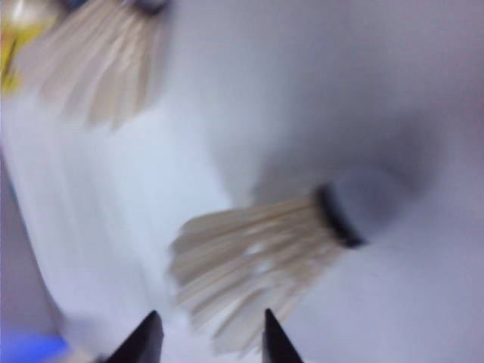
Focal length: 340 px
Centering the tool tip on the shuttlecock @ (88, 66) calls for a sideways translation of 0.07 m left.
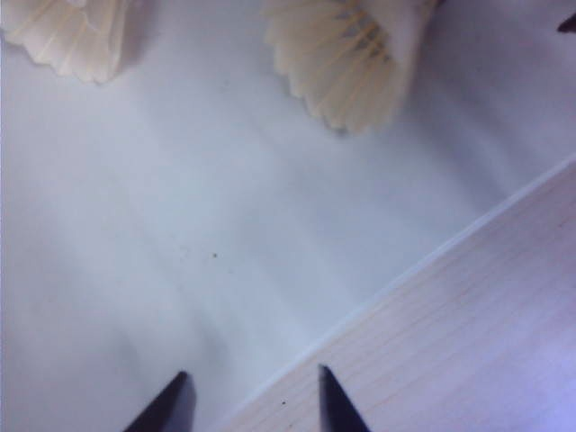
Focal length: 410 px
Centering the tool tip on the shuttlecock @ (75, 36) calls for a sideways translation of 0.10 m left.
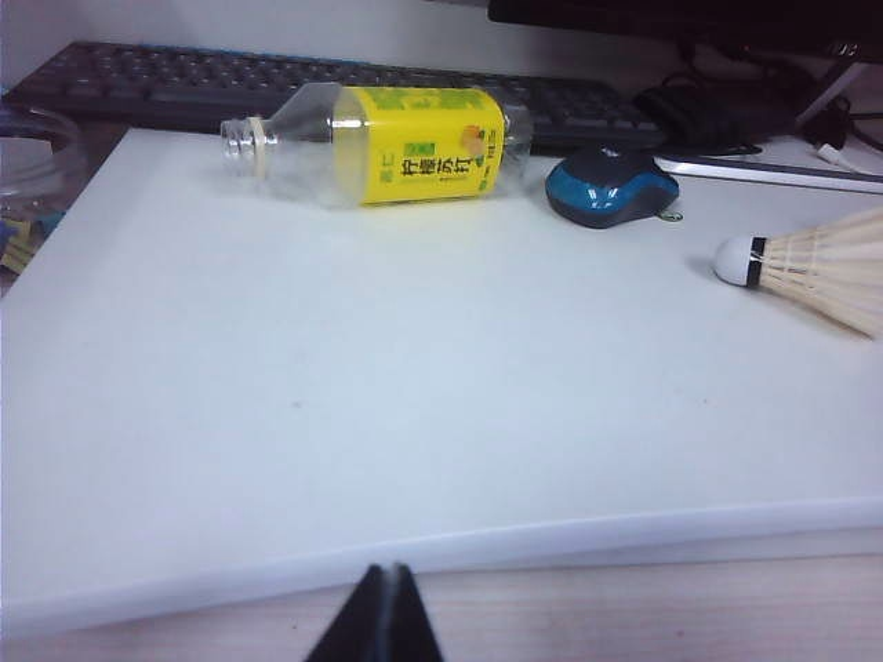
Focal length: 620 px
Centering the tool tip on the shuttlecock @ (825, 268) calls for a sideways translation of 0.19 m right.
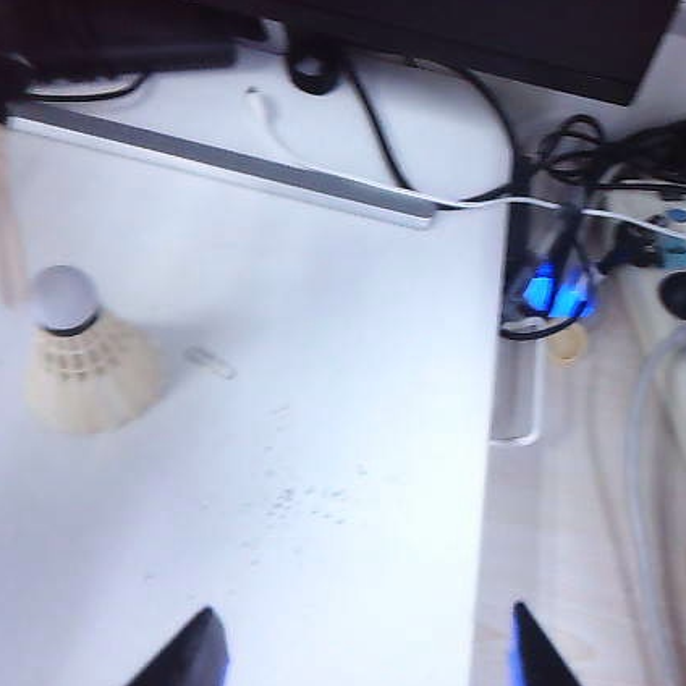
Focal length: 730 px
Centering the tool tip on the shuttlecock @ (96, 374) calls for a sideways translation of 0.15 m left.
